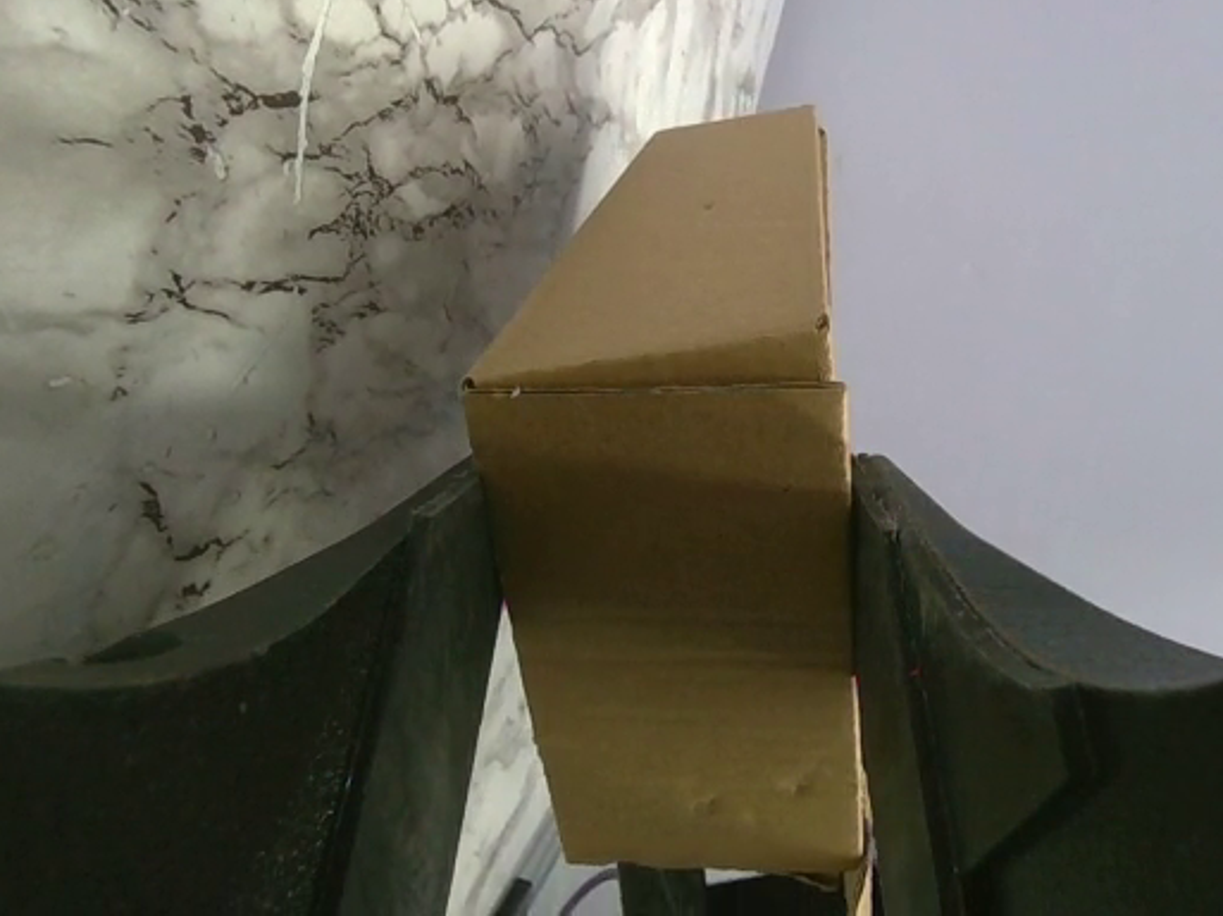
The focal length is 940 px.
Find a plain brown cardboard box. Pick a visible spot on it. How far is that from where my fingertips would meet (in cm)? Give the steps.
Where the fingertips would meet: at (676, 472), depth: about 14.9 cm
Plain brown cardboard box: at (656, 404), depth: about 12.4 cm
Ahead = object depth - fingertip depth = 12.4 - 14.9 = -2.5 cm
Right of the fingertips: about -0.1 cm
Down from the fingertips: about -1.2 cm
Distance = sqrt(ahead^2 + right^2 + down^2) = sqrt((-2.5)^2 + (-0.1)^2 + (-1.2)^2) = 2.8 cm
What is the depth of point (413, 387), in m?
0.203
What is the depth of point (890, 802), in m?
0.110
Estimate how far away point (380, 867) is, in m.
0.087
